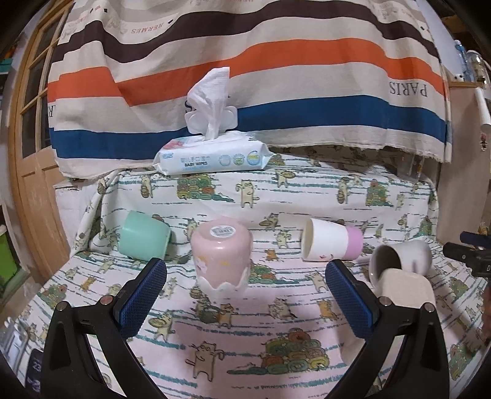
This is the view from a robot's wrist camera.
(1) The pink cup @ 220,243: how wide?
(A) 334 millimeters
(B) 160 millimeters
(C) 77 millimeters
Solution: (C)
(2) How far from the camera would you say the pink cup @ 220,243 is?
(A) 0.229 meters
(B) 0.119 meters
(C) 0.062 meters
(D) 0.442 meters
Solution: (A)
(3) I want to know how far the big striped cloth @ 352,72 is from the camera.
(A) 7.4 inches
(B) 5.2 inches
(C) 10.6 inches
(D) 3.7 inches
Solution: (C)
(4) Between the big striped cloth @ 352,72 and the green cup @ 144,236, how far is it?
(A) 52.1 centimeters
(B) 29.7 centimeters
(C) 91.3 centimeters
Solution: (A)
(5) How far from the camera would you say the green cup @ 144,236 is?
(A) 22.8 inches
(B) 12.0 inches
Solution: (B)
